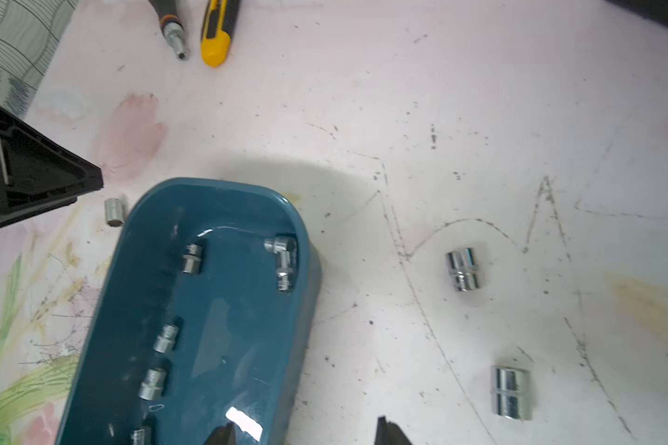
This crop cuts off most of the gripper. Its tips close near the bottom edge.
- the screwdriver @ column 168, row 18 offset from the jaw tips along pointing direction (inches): 14.7
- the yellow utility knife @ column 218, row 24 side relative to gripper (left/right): left
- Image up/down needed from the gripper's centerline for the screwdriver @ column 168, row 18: up
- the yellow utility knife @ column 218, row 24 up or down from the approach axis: up
